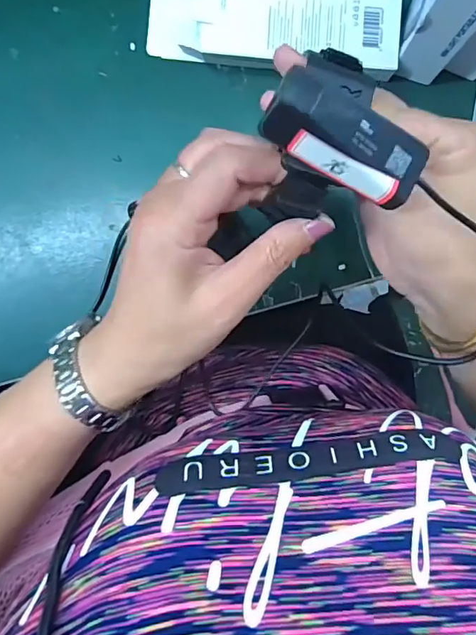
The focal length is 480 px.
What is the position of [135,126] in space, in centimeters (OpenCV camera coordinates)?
(-8.5, -16.6, 40.7)

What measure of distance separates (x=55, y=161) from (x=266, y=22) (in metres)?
0.211

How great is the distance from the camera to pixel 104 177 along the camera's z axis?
417 mm

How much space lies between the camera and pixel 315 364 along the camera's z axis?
1.356 ft

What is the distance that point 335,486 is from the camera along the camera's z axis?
0.726 ft

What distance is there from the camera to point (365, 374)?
0.423 m

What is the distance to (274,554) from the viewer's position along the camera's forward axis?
0.203 metres

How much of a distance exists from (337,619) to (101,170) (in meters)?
0.358

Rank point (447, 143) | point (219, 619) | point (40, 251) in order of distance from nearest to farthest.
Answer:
point (219, 619)
point (447, 143)
point (40, 251)

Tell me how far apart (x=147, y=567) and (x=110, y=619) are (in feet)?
0.056

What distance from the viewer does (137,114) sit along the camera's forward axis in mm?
405

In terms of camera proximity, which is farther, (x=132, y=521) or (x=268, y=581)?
(x=132, y=521)

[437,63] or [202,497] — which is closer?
[202,497]

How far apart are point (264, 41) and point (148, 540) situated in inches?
13.20

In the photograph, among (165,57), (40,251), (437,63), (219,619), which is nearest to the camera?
(219,619)

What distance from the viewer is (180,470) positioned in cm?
23.7

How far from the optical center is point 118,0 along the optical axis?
0.389m

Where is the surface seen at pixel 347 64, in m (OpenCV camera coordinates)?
(0.052, -0.121, 0.205)

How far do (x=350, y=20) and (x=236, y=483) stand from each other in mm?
339

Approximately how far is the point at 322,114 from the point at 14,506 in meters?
0.255

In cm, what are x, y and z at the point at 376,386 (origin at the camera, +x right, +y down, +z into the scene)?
(12.3, 5.6, 42.2)

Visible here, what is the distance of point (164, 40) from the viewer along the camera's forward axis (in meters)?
0.385

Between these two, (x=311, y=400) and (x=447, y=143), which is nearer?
(x=447, y=143)
